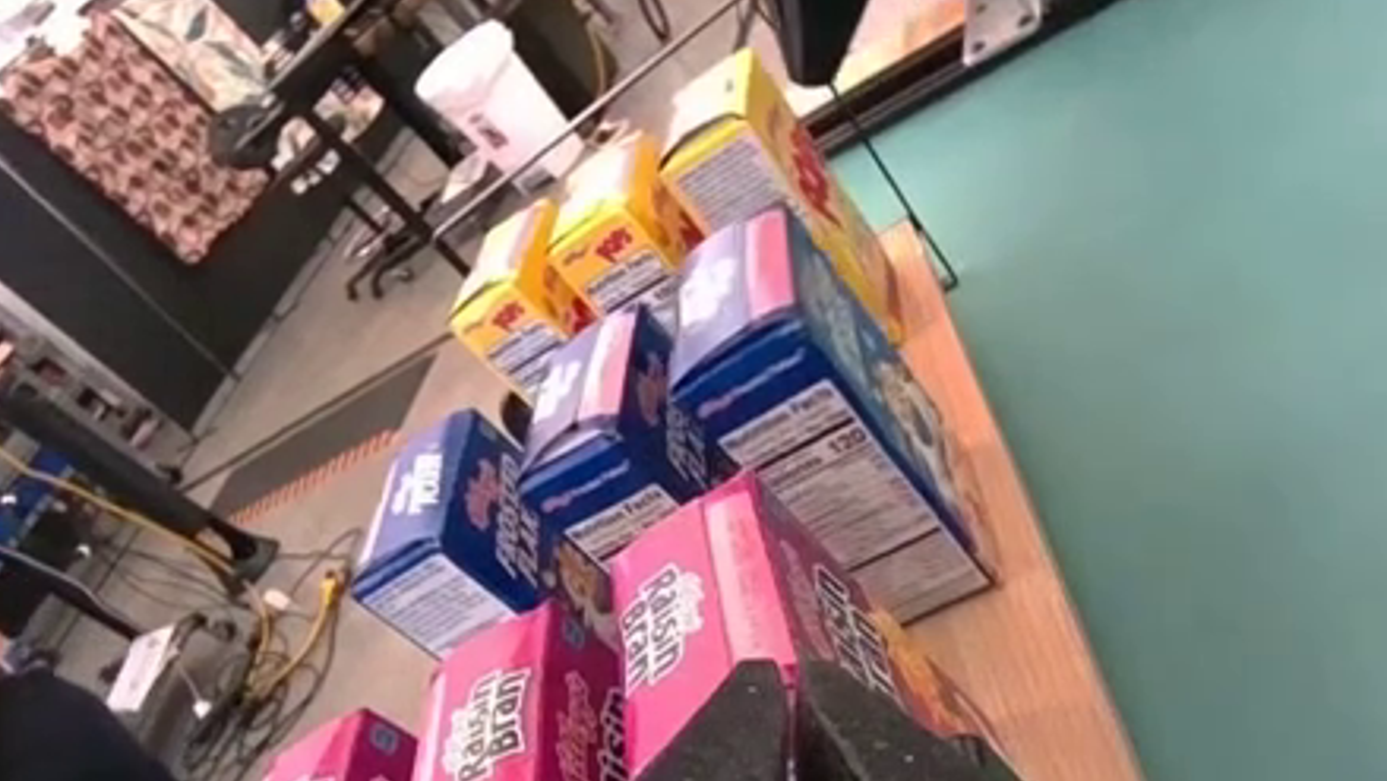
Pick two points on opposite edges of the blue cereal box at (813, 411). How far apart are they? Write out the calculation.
Actual size ≈ 13.6 cm
Edges: (695, 253), (954, 599)
Apparent size = √((954 - 695)² + (599 - 253)²) = 432 px
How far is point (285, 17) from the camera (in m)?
3.807
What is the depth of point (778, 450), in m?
0.291
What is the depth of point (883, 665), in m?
0.231
